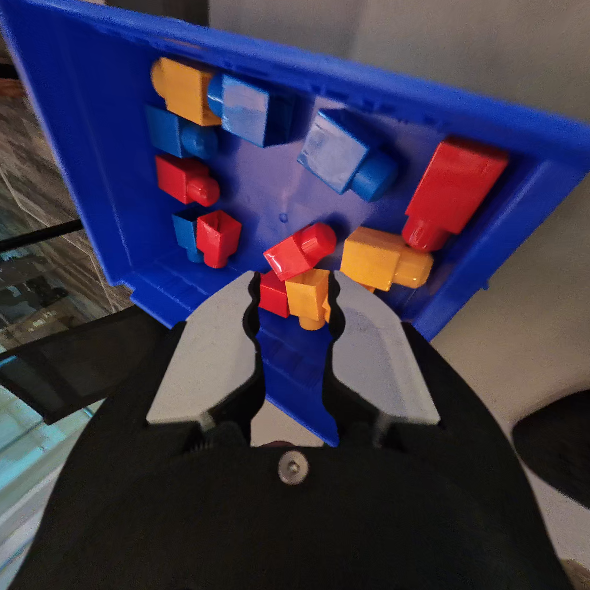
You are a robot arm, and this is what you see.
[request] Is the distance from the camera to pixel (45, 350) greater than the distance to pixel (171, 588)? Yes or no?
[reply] yes
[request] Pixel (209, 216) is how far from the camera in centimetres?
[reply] 25.0 centimetres
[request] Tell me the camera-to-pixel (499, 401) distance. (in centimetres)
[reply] 21.4 centimetres
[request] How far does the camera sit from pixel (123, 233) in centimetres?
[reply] 24.8 centimetres
